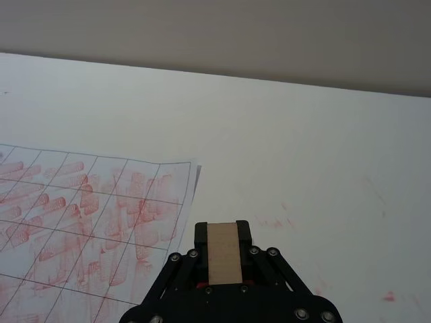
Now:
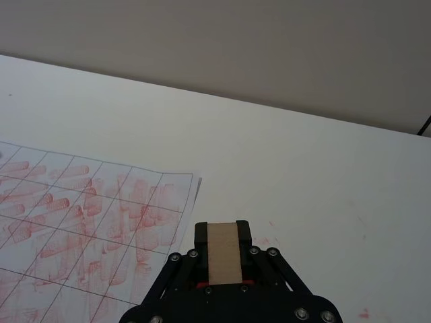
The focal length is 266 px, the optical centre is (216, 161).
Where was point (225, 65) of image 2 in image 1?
[219, 41]
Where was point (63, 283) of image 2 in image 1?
[63, 286]
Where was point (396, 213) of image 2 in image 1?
[416, 190]
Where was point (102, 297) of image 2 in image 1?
[102, 298]
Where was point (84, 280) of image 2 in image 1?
[84, 282]
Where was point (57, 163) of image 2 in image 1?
[52, 162]
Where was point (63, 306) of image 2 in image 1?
[64, 310]
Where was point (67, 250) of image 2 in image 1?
[65, 252]
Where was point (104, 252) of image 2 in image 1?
[102, 252]
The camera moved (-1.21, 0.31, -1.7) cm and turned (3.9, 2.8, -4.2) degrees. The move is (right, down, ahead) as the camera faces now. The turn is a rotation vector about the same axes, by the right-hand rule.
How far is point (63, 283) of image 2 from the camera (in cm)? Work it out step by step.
Match in image 1: (63, 286)
Lens distortion: small
Without the rotation = (63, 286) rotated by (-3.9, -2.8, 4.2) degrees = (29, 300)
Disparity in x = 29 - 63 = -34 px
Pixels from centre = 29 - 216 = -187 px
Depth = (focal length * move right - pixels from centre * move ahead) / disparity = (266 * (-1.21) - (-187) * (-1.7)) / (-34) = (-321.86 - 317.9) / (-34) = -639.76 / (-34) = 18.8 cm
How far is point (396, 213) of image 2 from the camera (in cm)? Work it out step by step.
Match in image 1: (416, 190)
Lens distortion: small
Without the rotation = (416, 190) rotated by (-3.9, -2.8, 4.2) degrees = (395, 221)
Disparity in y = 221 - 213 = 8 px, too small to triangulate
Estimated depth: about 23.5 cm
